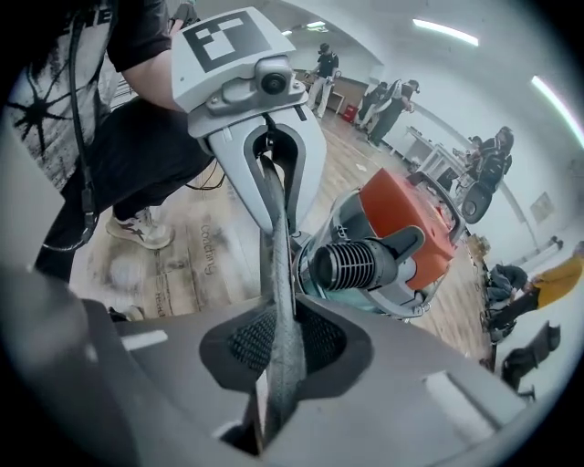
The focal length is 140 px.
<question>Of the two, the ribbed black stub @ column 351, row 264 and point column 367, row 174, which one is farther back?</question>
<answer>point column 367, row 174</answer>
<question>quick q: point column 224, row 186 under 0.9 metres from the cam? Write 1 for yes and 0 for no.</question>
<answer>1</answer>
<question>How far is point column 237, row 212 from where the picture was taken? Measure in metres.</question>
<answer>0.589 metres</answer>
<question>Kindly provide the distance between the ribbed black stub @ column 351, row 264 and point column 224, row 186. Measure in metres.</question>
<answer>0.706 metres</answer>
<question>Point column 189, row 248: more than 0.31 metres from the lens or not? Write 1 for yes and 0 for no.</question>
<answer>1</answer>
